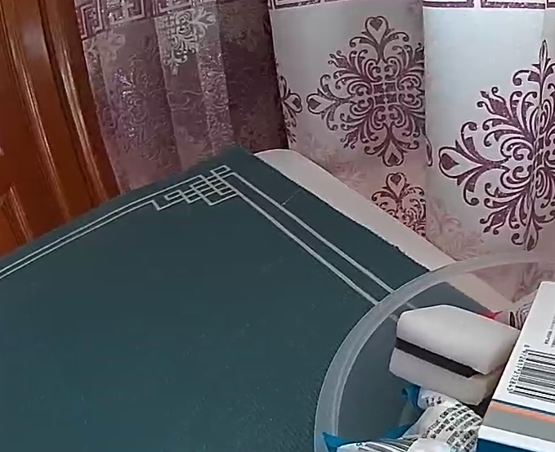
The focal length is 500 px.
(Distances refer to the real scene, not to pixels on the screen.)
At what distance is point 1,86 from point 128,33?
1.568 feet

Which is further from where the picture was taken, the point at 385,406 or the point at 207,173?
the point at 207,173

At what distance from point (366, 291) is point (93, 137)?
0.786 metres

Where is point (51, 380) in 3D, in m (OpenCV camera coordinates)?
(-0.150, 0.089, 0.293)

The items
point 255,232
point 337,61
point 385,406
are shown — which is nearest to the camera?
point 385,406

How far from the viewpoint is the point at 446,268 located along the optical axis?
0.257 m

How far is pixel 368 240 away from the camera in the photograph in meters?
0.352

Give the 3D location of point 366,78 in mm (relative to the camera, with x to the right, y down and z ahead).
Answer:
(75, -138, 448)

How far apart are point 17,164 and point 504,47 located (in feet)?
2.909

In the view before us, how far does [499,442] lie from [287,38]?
405mm

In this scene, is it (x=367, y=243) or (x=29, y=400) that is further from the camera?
(x=367, y=243)

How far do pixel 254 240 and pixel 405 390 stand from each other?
0.203m

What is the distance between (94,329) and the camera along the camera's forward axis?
327 millimetres

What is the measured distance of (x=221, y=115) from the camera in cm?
53.0

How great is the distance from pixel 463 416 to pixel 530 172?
0.178 metres

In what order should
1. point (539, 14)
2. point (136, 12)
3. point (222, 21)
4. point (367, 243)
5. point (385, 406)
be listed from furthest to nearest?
point (222, 21) > point (136, 12) > point (367, 243) > point (539, 14) > point (385, 406)

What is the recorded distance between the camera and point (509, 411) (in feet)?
0.437

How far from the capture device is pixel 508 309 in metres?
0.252

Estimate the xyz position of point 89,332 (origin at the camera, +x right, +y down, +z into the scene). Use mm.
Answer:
(-132, 65, 326)

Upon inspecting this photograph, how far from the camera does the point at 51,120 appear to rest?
2.905 feet

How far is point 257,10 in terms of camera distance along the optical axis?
58.6 cm

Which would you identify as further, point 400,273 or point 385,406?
point 400,273

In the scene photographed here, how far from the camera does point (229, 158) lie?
1.737 feet
